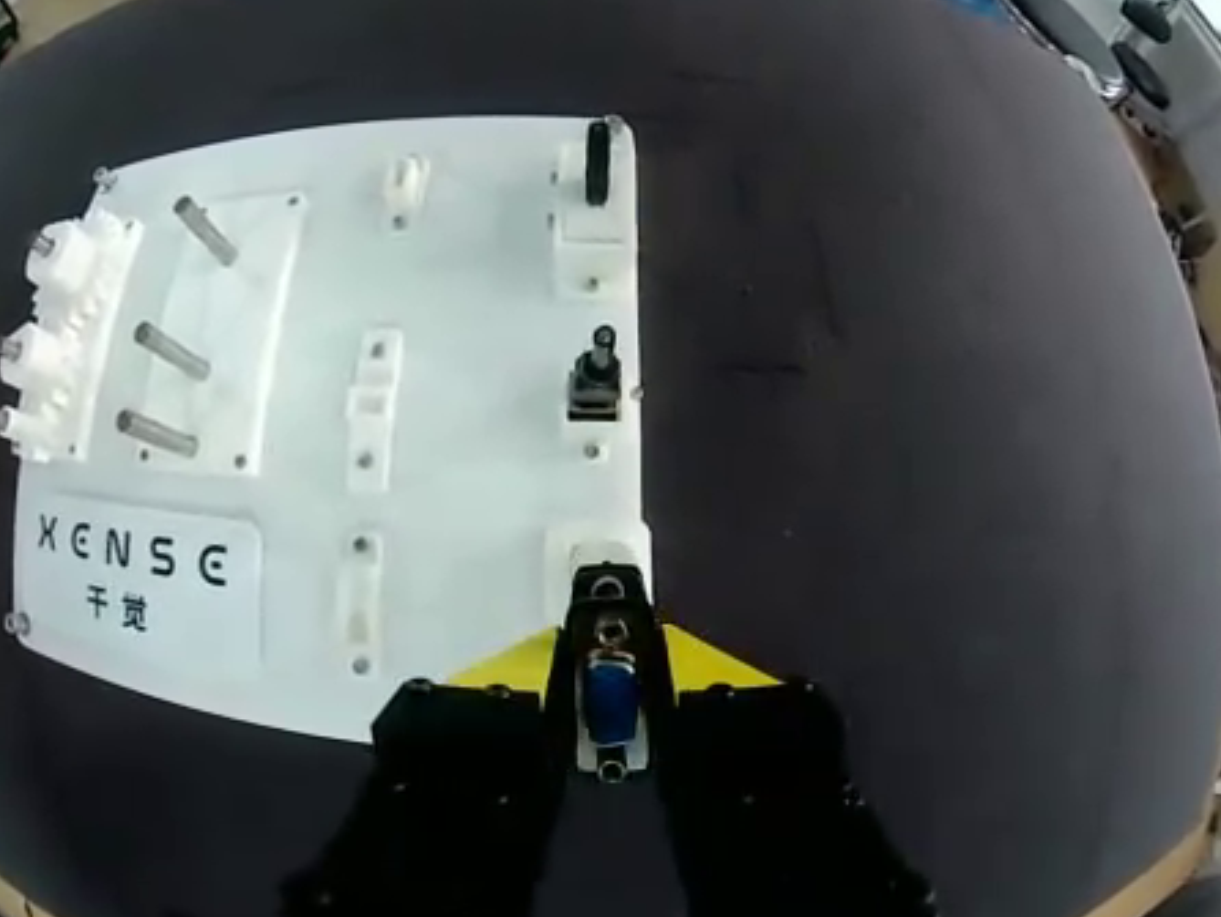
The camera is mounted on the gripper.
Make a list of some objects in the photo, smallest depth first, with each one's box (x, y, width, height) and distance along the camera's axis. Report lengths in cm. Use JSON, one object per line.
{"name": "metal peg", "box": [134, 320, 77, 60], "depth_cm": 13.8}
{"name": "metal peg", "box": [115, 411, 85, 46], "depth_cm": 14.9}
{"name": "metal peg", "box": [172, 194, 66, 72], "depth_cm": 15.4}
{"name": "black connector", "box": [567, 326, 54, 96], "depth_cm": 17.4}
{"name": "white plastic block", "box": [334, 528, 49, 156], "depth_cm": 17.5}
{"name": "white board", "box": [11, 118, 638, 624], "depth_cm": 19.3}
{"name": "white plastic block", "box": [550, 120, 88, 181], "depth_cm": 19.5}
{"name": "white plastic block", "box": [383, 153, 47, 77], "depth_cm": 19.9}

